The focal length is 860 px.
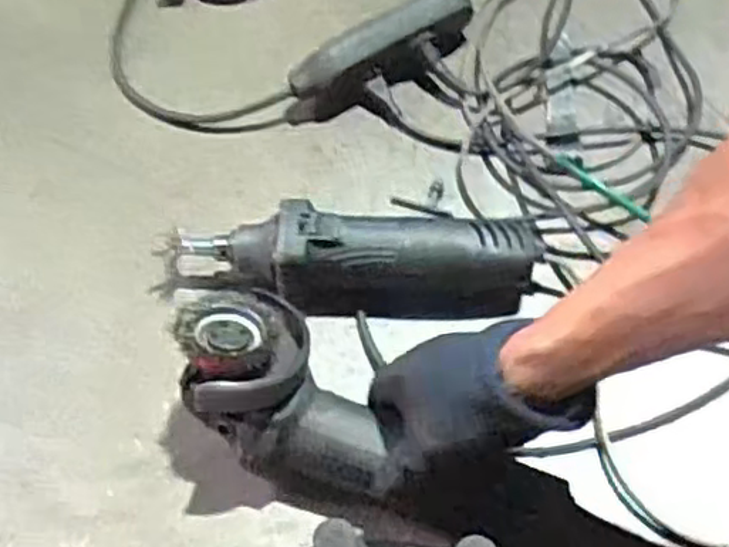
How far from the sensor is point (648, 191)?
2.324ft

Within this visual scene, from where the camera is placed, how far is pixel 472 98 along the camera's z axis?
0.770 meters

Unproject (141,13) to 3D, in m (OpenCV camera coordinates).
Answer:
(-0.225, -0.262, 0.840)

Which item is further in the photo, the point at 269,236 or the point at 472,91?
the point at 472,91

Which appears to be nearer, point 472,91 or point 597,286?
point 597,286

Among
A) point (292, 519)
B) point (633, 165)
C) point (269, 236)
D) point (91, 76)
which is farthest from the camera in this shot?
point (91, 76)

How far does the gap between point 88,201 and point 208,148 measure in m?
0.117

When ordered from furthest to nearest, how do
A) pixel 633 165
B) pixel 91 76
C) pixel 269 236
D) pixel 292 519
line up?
pixel 91 76
pixel 633 165
pixel 269 236
pixel 292 519

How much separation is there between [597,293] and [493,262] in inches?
9.18

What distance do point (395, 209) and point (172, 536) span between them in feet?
1.032

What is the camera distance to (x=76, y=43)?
33.05 inches

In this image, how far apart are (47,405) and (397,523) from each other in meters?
0.280

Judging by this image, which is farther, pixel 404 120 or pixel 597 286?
pixel 404 120

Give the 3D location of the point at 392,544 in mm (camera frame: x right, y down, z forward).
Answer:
(18, 178, 575)

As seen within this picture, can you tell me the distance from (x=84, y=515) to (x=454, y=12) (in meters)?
0.523

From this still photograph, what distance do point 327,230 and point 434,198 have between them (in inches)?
4.90

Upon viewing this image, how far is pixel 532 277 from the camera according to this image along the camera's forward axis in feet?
2.221

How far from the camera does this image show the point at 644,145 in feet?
2.431

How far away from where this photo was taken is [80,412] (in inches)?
25.44

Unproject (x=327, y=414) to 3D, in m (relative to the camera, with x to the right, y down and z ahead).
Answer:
(-0.025, 0.093, 0.576)

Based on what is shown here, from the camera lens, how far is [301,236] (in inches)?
25.04

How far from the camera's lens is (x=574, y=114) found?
75.5 centimetres

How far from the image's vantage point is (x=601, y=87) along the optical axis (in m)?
0.772
